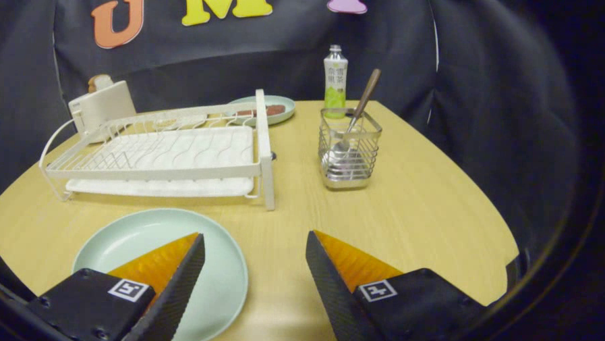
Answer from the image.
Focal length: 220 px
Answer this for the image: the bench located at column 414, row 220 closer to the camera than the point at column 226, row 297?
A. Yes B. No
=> B.
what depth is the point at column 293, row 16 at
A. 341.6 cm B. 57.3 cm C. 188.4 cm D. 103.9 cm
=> B.
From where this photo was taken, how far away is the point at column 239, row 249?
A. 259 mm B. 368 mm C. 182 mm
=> C.
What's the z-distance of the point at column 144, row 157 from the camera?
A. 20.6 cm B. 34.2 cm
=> B.
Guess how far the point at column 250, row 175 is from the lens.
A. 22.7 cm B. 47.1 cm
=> A.
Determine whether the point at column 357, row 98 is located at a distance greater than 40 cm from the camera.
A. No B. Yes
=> B.
